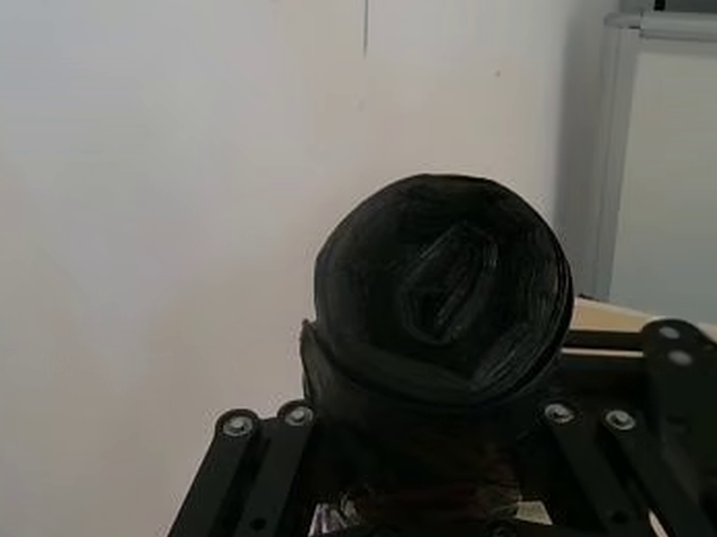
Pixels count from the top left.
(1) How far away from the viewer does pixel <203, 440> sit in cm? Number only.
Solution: 34.4
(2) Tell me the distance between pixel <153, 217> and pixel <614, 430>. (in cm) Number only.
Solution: 18.9
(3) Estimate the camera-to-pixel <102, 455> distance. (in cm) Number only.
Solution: 28.4
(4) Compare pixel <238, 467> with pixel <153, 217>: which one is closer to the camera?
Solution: pixel <238, 467>
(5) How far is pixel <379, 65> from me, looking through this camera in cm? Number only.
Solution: 44.0
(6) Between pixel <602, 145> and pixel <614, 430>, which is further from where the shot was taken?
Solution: pixel <602, 145>
